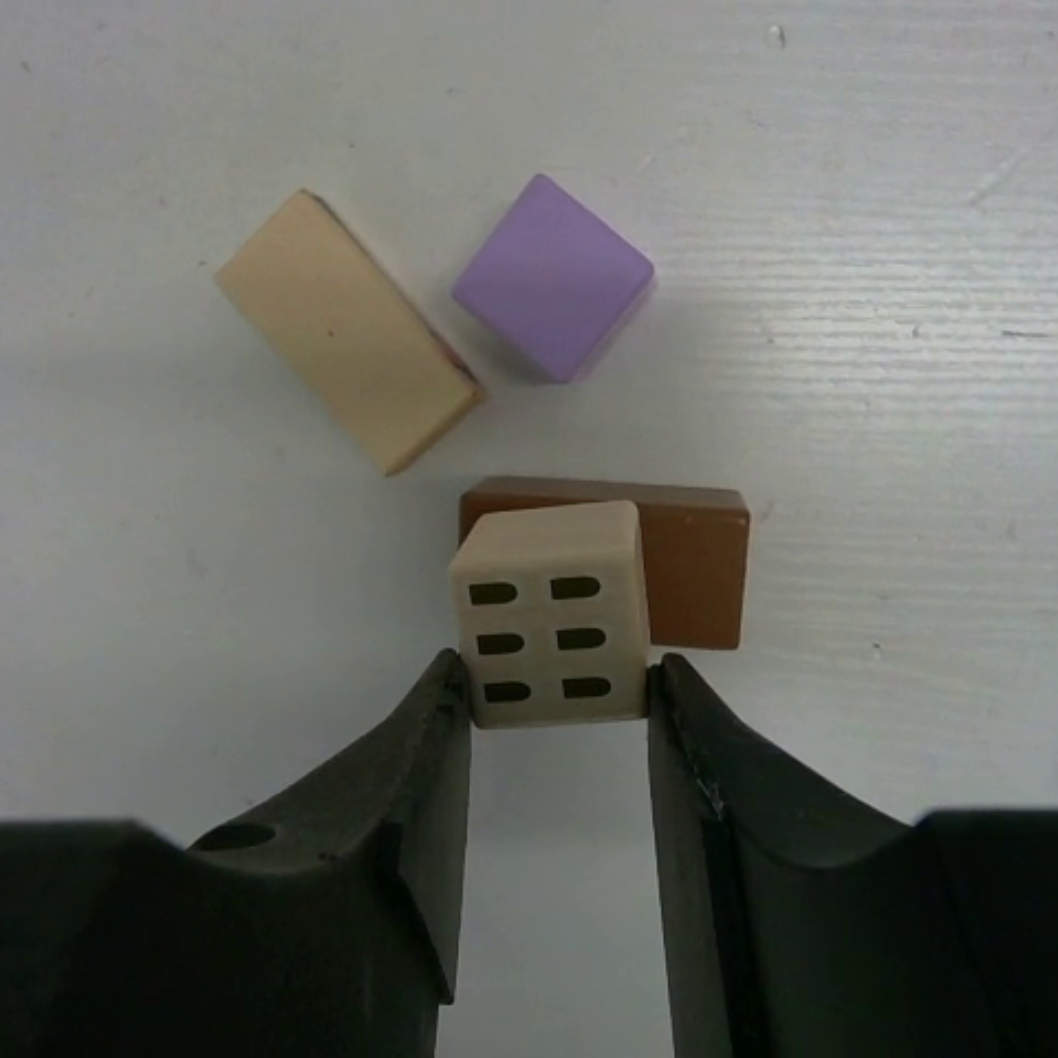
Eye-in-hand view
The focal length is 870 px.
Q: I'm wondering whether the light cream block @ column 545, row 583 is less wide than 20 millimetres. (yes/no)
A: No.
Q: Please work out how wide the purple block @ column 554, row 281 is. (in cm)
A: 3.0
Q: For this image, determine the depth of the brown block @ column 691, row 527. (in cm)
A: 17.4
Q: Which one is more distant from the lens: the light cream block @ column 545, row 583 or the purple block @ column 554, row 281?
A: purple block
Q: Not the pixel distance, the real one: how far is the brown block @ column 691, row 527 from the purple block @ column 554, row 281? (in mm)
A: 55
